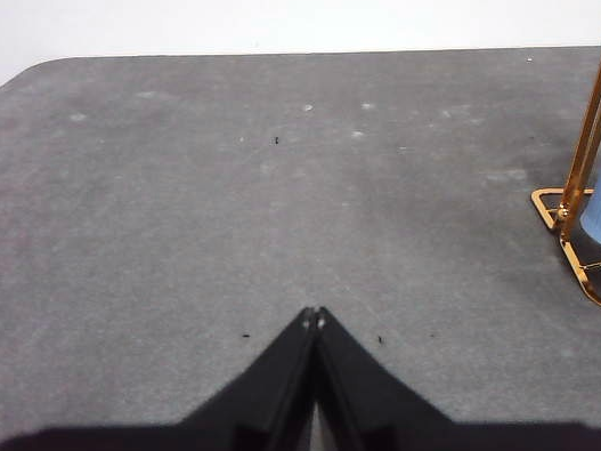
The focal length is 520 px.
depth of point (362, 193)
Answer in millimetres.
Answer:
about 400 mm
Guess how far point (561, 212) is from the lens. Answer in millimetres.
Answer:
about 342 mm
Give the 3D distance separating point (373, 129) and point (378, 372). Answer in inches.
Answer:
about 16.6 in
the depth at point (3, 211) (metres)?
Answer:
about 0.398 m
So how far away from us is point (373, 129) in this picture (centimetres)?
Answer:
about 49.6 cm
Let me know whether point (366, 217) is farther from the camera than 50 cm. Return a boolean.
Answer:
false
